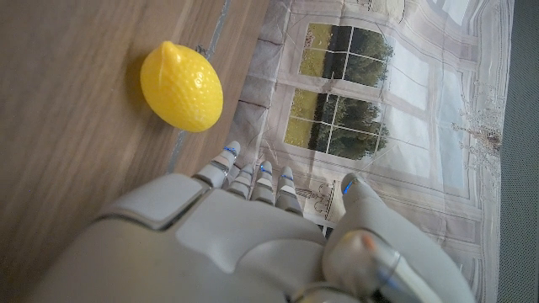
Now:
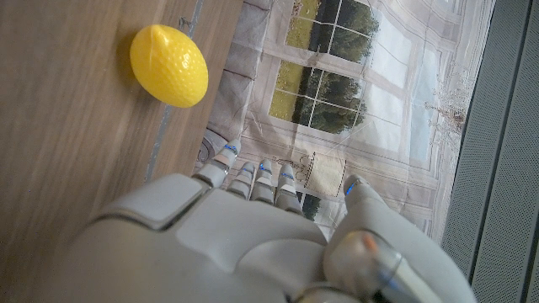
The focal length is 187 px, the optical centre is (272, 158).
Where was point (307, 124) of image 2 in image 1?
[325, 151]
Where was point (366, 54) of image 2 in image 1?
[383, 78]
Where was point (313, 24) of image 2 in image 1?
[326, 54]
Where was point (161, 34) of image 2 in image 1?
[173, 51]
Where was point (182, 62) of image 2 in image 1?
[194, 80]
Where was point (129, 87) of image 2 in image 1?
[139, 110]
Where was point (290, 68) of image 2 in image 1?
[304, 96]
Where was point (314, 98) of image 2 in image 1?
[331, 123]
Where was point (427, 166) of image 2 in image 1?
[465, 193]
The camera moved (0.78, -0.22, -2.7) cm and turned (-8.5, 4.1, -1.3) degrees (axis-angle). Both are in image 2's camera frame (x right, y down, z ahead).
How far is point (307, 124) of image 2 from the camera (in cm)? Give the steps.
Same point in image 1: (325, 151)
Lens distortion: small
With the camera's turn undone = (325, 151) rotated by (8.5, -4.1, 1.3) degrees = (312, 124)
Disparity in x = 312 - 307 = 5 px, too small to triangulate
Estimated depth ≈ 53.8 cm
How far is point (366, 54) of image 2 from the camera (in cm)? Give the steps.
Same point in image 1: (383, 78)
Lens distortion: small, but non-square pixels can throw off triangulation
Estimated depth ≈ 52.0 cm
